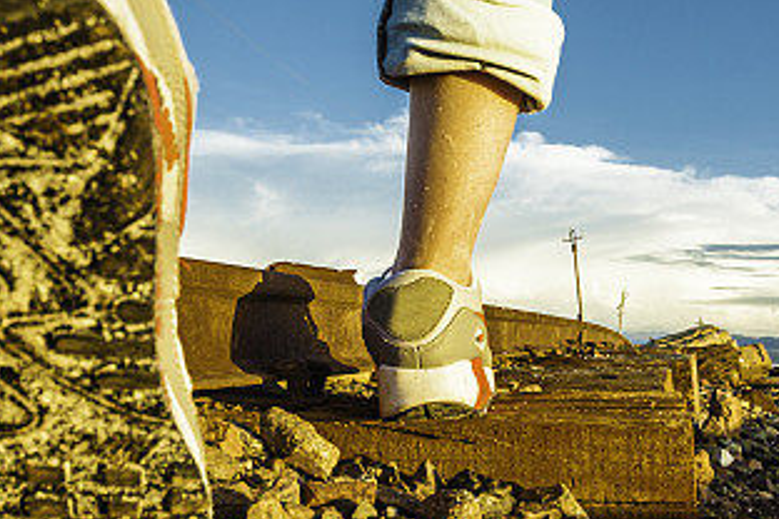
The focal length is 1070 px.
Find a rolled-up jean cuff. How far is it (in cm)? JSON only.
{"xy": [468, 36], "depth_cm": 77.7}
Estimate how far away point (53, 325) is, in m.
0.462
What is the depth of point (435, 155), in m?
0.807
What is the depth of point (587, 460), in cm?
86.0
